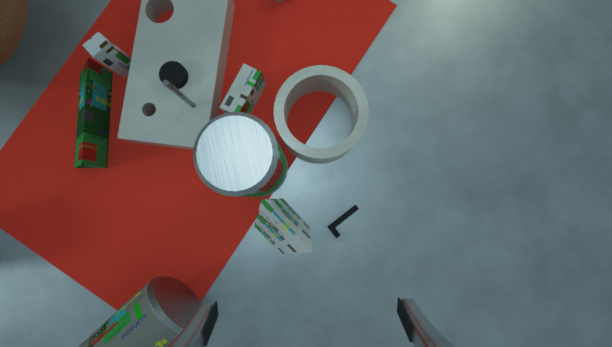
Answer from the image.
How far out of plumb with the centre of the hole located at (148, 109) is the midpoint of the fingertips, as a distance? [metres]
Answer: 0.224 m.
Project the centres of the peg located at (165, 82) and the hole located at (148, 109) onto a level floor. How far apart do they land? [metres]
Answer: 0.049 m.
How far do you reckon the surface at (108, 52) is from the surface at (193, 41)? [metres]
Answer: 0.086 m.
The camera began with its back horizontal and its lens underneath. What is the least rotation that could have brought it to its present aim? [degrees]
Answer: 5°.
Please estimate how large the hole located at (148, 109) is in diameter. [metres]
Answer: 0.015 m.
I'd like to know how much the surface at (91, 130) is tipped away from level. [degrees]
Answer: 90°.
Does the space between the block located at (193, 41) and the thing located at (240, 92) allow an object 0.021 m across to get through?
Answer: No.
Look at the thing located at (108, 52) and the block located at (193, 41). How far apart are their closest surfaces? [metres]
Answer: 0.007 m.
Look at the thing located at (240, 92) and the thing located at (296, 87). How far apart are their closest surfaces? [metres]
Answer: 0.028 m.
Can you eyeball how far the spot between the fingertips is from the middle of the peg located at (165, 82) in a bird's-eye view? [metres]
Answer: 0.193 m.
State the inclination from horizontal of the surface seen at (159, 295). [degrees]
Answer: 90°.
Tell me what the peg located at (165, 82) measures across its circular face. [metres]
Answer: 0.005 m.
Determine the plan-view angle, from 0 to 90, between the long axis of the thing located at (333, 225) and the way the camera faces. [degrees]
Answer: 55°.
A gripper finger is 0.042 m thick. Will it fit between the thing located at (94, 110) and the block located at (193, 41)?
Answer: No.
